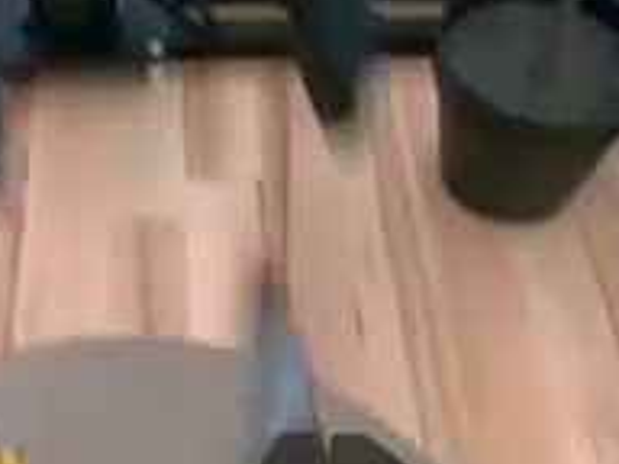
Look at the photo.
**I need to know: is the point at column 182, row 230 over 40 cm from the camera?**
Yes.

**What depth does the camera see the point at column 101, row 4 at? Use a full sentence.**
The camera is 66.2 cm from the point at column 101, row 4.

**Given 81 cm, is the point at column 178, row 178 nearer the camera than that?**
Yes.

**Tell me the distance from the camera to the point at column 333, row 156. Use a full sentence.**
The camera is 63.9 cm from the point at column 333, row 156.

**dist the point at column 552, row 4 to the point at column 182, row 230? Tell me briefly.**
24.5 cm or so.

**From the camera, how far is the point at column 552, row 4? Tell me briefly.**
The point at column 552, row 4 sits about 60.9 cm away.

**what depth is the point at column 24, row 317 at
Tell me briefly.**
Maybe 54.7 cm.

**From the camera, how far is the point at column 156, row 439? Tell me briefly.**
Around 50.6 cm.

